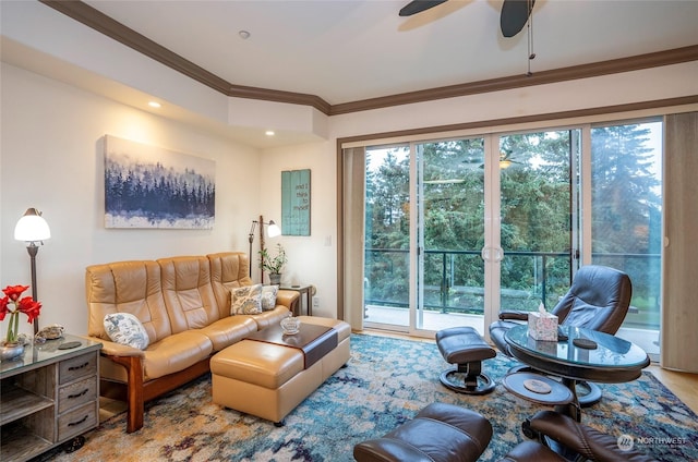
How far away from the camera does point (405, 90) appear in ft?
13.0

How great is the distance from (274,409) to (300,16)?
2.92 meters

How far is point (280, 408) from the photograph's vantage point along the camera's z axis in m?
2.26

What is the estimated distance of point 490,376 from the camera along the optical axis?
9.83 ft

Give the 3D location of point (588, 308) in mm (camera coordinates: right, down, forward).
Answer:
(2024, 659, 2762)

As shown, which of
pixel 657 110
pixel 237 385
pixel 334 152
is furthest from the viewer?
pixel 334 152

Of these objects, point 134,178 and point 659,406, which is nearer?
point 659,406

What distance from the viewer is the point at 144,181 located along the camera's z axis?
3.34 metres

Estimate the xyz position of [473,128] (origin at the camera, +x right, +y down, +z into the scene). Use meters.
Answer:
(1.44, -1.19, 3.78)

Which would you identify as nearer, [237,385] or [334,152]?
[237,385]

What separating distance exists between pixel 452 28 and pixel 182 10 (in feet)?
6.98

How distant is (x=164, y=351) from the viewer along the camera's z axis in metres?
2.56

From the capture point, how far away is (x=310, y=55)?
3123 millimetres

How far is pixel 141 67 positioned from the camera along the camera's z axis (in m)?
2.87

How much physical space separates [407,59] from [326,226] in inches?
89.6

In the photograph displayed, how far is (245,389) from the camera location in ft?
7.68

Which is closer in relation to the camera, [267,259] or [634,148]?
[634,148]

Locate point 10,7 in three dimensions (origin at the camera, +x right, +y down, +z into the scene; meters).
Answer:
(-2.18, -1.44, 2.10)

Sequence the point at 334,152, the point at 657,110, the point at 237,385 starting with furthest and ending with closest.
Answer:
the point at 334,152 > the point at 657,110 > the point at 237,385

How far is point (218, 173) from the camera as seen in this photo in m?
4.28

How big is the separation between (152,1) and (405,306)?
3.93 m

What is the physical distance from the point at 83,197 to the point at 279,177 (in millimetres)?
2418

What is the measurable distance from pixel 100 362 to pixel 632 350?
3.68 m
